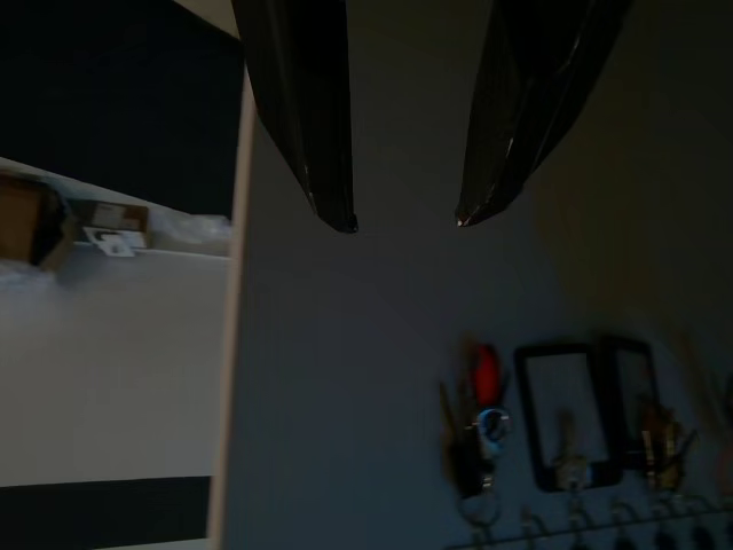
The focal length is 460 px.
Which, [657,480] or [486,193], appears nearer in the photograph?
[486,193]

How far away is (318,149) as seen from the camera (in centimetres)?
7.8

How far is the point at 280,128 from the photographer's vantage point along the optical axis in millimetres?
78

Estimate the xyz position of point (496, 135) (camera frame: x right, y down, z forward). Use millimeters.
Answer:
(24, -27, 83)

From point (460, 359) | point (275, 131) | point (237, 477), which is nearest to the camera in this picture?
point (275, 131)

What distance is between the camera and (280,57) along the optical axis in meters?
0.067

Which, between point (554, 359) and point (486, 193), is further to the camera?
point (554, 359)

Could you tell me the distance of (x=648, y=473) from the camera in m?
0.348

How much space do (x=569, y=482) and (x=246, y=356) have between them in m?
0.241

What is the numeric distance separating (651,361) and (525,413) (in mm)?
141

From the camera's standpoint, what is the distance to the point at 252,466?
0.261 m

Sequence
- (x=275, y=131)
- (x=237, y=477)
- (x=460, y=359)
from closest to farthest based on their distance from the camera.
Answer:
1. (x=275, y=131)
2. (x=237, y=477)
3. (x=460, y=359)

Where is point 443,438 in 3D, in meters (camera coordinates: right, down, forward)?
(0.051, 0.102, 0.304)

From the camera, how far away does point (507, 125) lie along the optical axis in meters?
0.076

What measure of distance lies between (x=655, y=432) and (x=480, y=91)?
363 millimetres

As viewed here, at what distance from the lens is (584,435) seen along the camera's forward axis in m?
0.341

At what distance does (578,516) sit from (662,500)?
0.271 ft

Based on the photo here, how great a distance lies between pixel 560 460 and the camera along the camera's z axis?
32.7 centimetres

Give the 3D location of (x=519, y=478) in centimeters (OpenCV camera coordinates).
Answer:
(10.5, 13.3, 31.4)

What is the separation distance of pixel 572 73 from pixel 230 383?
249 millimetres

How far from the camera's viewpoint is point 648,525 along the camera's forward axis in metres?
0.341

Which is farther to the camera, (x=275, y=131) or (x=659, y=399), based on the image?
(x=659, y=399)

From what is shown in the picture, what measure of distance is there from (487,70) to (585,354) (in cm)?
33.5
